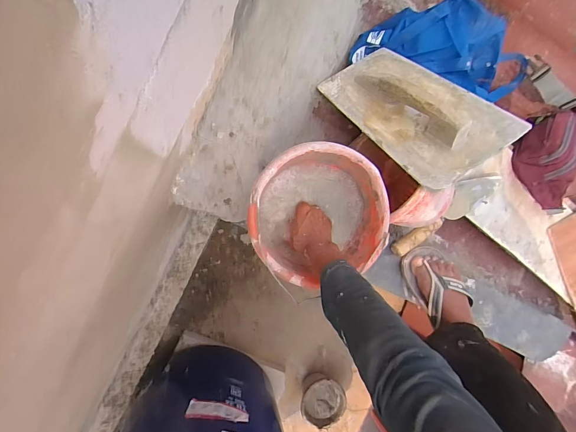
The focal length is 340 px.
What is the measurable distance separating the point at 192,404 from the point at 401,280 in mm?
832

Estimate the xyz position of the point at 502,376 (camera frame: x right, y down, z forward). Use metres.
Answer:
(0.332, 0.248, 0.526)

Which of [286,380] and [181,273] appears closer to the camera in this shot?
[181,273]

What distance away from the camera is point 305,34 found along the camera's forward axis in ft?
2.22

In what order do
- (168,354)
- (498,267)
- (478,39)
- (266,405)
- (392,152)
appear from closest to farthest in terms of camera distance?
(392,152), (478,39), (498,267), (266,405), (168,354)

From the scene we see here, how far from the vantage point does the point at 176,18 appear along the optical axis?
0.904ft

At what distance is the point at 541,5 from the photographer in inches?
34.97

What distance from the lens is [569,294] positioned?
903 mm

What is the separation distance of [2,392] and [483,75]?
96.2 centimetres

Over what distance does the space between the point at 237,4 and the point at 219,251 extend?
1.33 meters

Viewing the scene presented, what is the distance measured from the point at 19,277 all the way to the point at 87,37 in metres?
0.15

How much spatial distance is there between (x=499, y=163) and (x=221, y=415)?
42.84 inches

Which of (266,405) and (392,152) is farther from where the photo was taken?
(266,405)

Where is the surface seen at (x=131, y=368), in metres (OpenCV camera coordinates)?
(-0.641, 0.628, 1.392)

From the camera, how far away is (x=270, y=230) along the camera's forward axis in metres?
0.60

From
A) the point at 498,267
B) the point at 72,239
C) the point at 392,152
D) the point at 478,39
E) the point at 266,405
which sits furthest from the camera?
the point at 266,405

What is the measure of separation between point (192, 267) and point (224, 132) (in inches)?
37.61

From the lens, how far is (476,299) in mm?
832

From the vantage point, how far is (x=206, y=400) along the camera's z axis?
115.0 cm

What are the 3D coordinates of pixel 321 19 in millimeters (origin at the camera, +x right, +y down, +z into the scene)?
(68, -399, 688)

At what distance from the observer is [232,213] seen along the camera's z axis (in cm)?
67.2

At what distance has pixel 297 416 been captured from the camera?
1.78 m

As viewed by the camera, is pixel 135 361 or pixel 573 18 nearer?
pixel 573 18
